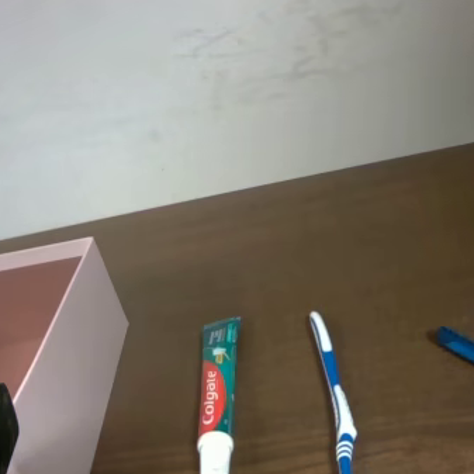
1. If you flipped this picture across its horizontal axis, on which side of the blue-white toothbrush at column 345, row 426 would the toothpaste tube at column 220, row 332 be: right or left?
Left.
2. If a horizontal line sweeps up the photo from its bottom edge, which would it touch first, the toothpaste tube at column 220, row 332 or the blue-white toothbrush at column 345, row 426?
The blue-white toothbrush.
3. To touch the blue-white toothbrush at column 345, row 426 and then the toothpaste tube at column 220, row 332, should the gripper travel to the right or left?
Left.
